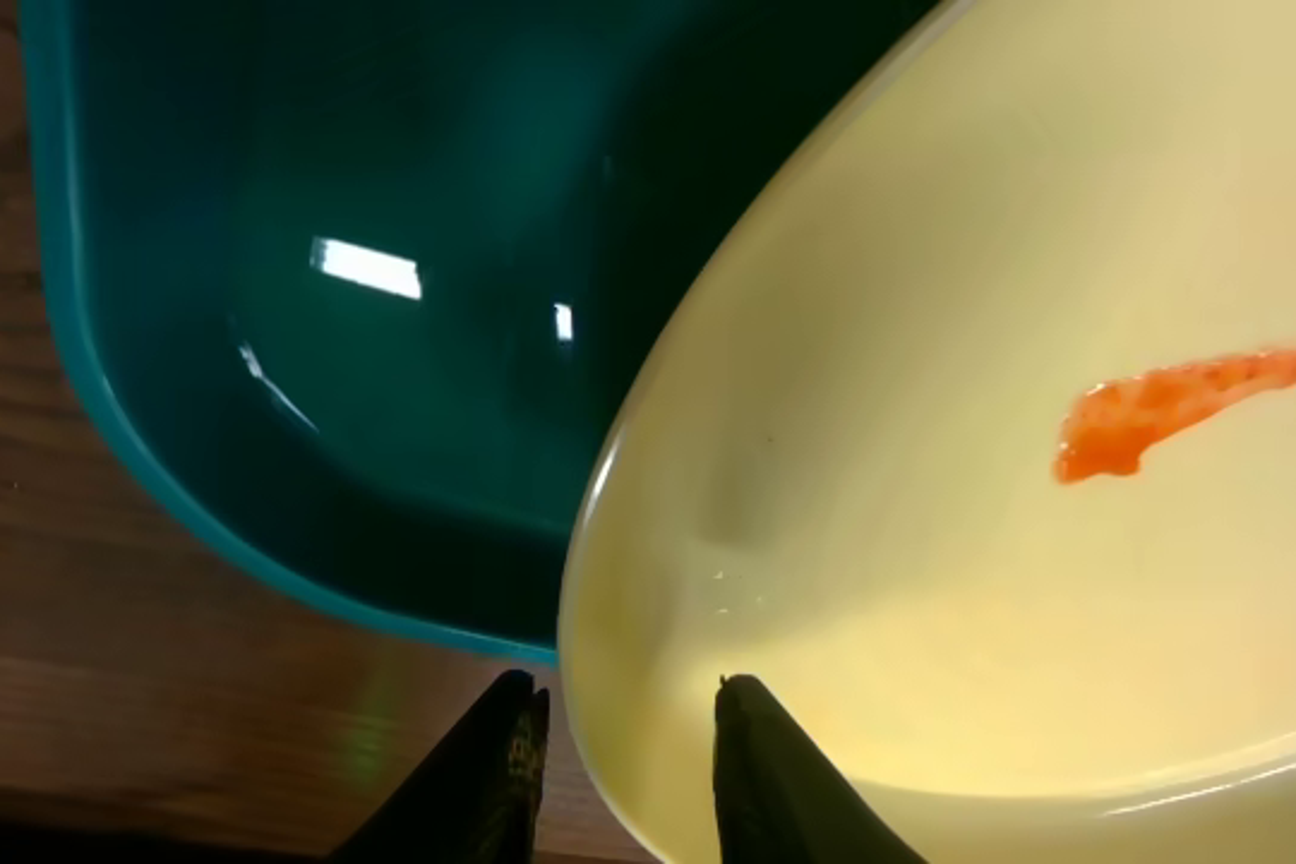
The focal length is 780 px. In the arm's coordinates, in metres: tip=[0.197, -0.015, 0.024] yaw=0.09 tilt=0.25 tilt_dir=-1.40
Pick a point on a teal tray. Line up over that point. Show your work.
Teal tray: at (394, 202)
Where the gripper would land: (622, 666)
Offset right in the picture ≈ -0.026 m
Offset up in the picture ≈ 0.050 m
Picture right, in the arm's axes = (cos(yaw), sin(yaw)) = (cos(0.09), sin(0.09)) = (0.996, 0.090)
Picture up, in the arm's axes = (-sin(yaw), cos(yaw)) = (-0.090, 0.996)
Move = offset right × picture right + offset up × picture up = -0.026 × (0.996, 0.090) + 0.050 × (-0.090, 0.996) = (-0.030, 0.047) m
New position = tip + move = (0.197, -0.015) + (-0.030, 0.047) = (0.167, 0.032) m
Length of the move = √((-0.030)² + 0.047²) = 0.056 m
Lined up before moving (within 0.02 m)? 0.056 ≥ 0.02, so no
